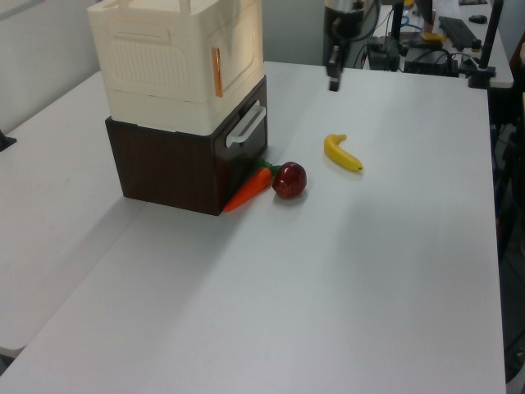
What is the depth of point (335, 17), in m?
0.960
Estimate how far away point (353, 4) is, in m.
0.931
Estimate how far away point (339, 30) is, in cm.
97.2
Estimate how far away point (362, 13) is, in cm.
96.9
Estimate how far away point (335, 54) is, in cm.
99.4
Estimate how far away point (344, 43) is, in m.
1.016
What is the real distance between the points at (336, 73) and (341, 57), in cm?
3.4
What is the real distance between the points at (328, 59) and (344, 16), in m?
0.085
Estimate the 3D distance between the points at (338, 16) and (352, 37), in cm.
5.1
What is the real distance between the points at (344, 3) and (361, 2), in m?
0.033
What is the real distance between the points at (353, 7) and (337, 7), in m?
0.030
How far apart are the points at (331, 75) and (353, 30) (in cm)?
11.4
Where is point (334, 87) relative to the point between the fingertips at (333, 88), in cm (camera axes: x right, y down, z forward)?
-0.1, 0.2, -1.7
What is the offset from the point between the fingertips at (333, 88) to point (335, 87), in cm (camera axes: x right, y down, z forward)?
0.1, 0.2, -1.8
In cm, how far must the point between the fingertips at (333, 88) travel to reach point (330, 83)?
2.3
